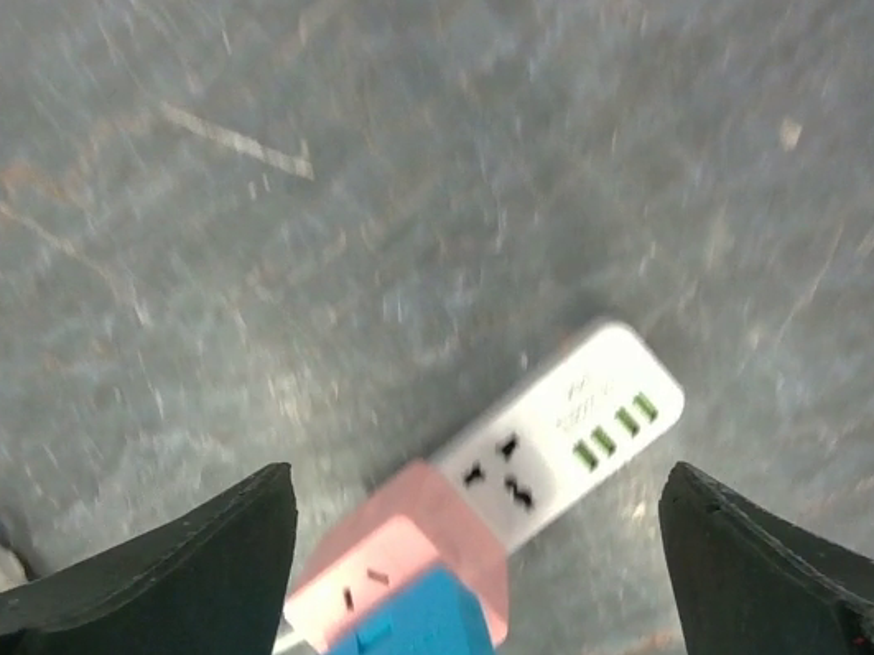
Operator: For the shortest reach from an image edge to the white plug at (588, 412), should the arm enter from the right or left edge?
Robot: right
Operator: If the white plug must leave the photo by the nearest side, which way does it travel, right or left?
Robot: right
